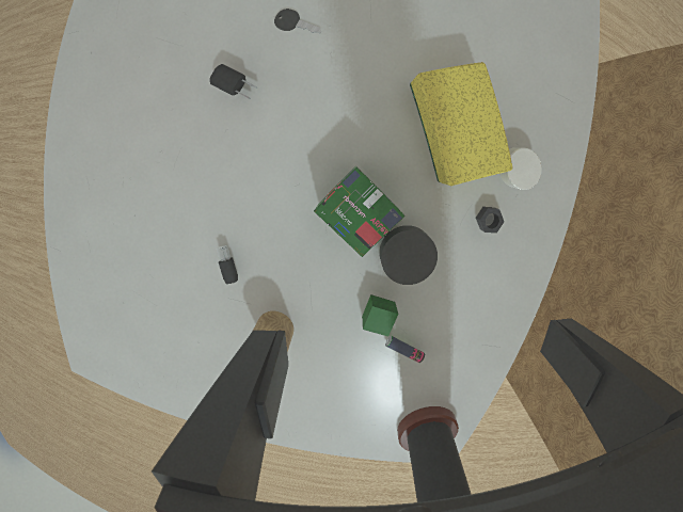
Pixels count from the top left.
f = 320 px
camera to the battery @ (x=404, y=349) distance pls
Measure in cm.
approximately 35.9 centimetres
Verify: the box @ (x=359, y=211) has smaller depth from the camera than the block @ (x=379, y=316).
yes
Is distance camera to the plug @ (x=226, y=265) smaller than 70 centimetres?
yes
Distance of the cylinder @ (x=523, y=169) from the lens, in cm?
approximately 28.3 centimetres
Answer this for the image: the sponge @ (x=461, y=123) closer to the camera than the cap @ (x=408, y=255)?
yes
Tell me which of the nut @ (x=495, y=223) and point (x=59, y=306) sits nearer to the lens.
the nut @ (x=495, y=223)
